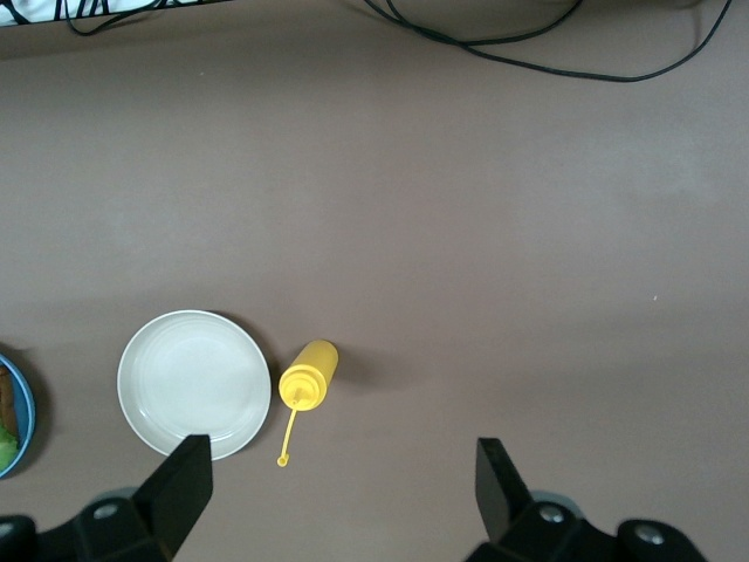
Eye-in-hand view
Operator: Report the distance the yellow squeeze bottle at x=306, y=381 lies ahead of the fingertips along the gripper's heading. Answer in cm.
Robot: 27.3 centimetres.
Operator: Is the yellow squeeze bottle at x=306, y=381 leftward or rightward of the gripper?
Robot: Left.
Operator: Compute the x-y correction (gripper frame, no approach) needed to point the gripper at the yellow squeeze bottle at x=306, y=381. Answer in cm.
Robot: 5.6 centimetres to the left and 6.8 centimetres down.
